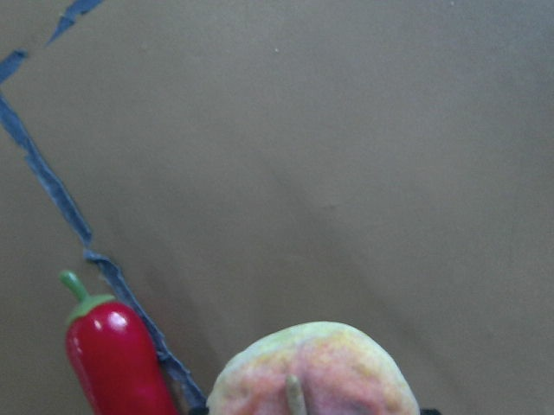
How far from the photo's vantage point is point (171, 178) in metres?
0.231

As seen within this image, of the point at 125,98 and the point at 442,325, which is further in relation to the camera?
the point at 125,98

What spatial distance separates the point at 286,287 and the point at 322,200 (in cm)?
5.1

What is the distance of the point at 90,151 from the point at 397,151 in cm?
17.8

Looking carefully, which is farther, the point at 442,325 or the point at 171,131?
the point at 171,131

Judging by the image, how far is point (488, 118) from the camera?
0.210 metres

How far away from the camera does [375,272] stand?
21.1cm

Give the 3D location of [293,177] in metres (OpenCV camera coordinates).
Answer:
(0.008, -0.016, 0.221)

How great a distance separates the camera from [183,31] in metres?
0.236

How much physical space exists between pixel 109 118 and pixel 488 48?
0.710ft

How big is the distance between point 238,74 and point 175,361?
16.6 centimetres

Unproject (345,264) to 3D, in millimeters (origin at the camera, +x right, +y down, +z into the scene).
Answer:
(36, 31, 214)

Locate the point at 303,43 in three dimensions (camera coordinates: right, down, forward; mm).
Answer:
(14, -92, 226)

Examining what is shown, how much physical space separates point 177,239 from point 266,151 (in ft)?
0.232

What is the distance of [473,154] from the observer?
209mm

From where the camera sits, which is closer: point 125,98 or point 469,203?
point 469,203

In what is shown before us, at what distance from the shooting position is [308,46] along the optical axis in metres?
0.226

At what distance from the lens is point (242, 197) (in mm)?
224

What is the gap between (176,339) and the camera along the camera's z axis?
22.3 cm

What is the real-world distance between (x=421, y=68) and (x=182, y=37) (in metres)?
0.138

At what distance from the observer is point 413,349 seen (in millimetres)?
206
